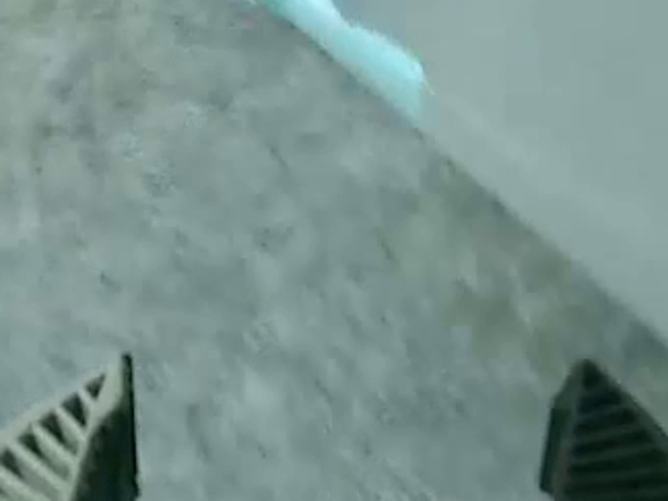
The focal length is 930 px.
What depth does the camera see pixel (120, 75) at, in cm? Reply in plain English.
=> Roughly 24.5 cm from the viewpoint.
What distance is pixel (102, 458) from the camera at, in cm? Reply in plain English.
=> Around 10.7 cm.
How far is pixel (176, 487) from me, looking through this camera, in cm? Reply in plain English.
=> About 22.2 cm.
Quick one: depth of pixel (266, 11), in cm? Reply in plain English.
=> About 24.8 cm.
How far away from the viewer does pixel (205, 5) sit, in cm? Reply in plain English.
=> Close to 24.9 cm.
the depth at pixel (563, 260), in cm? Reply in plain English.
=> 23.1 cm or so.
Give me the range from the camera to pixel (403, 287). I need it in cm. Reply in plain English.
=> About 23.0 cm from the camera.
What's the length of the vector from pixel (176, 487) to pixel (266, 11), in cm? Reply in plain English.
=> Around 12.5 cm, point to point.
